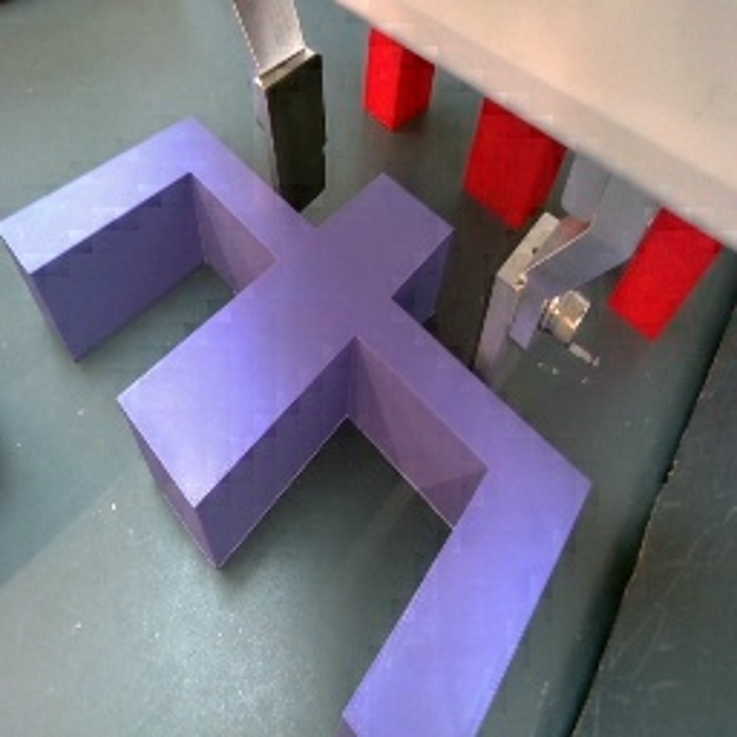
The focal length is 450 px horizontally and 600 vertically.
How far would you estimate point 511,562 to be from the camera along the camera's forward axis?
94 millimetres

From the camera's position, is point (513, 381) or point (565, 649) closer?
point (565, 649)

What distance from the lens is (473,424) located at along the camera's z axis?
0.360 ft

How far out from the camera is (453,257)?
18.4 cm

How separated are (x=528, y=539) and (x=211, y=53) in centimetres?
24.0

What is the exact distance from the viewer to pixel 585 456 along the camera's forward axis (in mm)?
146

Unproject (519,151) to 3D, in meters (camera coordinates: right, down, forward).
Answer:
(0.064, -0.065, 0.179)

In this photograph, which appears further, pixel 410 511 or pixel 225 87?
pixel 225 87

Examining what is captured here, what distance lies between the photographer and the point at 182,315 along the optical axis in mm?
157

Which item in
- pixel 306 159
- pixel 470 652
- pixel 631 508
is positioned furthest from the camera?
pixel 306 159

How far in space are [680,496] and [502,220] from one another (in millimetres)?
107

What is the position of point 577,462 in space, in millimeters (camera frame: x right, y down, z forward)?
(70, 23, 145)

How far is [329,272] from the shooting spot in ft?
0.43

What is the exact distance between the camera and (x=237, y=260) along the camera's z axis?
0.498ft

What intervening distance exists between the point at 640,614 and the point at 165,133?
17.8 cm

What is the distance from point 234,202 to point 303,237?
0.02 meters

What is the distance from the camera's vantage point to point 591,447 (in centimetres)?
14.8

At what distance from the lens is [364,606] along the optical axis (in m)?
0.12

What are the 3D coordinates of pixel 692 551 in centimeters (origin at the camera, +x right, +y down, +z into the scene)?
(8.7, 3.6, 11.7)

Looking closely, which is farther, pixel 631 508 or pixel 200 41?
pixel 200 41

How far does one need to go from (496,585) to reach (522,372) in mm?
81

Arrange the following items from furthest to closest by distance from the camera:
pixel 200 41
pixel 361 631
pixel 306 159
pixel 200 41, pixel 306 159, pixel 361 631

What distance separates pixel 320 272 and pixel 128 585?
8.1 centimetres
